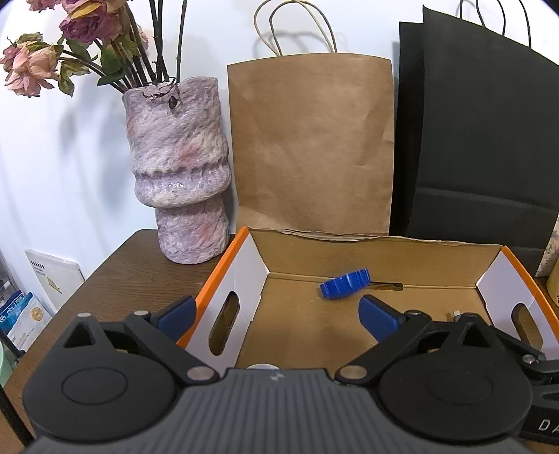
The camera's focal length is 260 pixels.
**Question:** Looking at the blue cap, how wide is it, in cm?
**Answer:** 2.3 cm

